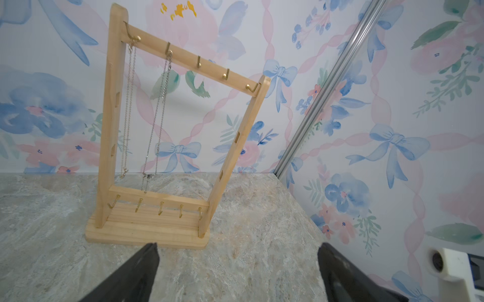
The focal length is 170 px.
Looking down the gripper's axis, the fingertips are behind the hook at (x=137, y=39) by 0.194 m.
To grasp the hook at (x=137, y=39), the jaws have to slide left.
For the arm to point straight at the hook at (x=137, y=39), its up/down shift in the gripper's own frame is 0.113 m up.
